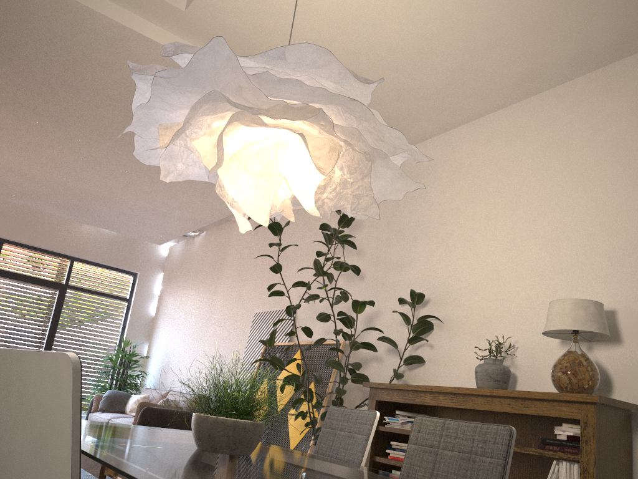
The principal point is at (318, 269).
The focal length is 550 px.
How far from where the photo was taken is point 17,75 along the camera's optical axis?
16.2 ft

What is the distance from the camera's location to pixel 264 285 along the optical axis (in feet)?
23.5

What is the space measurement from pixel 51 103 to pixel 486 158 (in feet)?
13.6

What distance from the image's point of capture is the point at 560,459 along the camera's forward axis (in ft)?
10.4

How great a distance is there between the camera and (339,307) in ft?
18.9

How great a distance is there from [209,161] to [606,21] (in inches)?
122

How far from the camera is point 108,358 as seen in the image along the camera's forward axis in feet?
31.9

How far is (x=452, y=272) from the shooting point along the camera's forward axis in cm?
464

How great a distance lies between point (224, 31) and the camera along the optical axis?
417 cm

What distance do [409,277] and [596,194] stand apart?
1.75 meters

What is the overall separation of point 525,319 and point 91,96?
4271mm

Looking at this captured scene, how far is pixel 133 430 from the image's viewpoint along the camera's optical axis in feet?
7.03

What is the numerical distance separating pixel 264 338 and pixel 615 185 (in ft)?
14.0

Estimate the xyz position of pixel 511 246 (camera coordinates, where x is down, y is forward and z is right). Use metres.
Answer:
(-0.18, 4.22, 1.48)

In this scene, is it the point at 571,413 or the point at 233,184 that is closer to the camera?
the point at 233,184

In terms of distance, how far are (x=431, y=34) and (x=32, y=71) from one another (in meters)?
3.44

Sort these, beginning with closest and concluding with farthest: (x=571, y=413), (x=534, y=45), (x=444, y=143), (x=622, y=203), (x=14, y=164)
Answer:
(x=571, y=413), (x=622, y=203), (x=534, y=45), (x=444, y=143), (x=14, y=164)

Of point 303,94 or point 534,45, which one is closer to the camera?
point 303,94

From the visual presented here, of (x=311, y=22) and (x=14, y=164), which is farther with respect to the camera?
(x=14, y=164)

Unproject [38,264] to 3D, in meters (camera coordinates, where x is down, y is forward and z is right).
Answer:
(-0.10, 9.26, -4.70)

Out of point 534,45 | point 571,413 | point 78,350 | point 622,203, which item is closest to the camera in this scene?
point 571,413

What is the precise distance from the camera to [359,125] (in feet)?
6.14

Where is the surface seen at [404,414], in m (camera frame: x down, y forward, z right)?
(1.15, 4.39, 0.68)
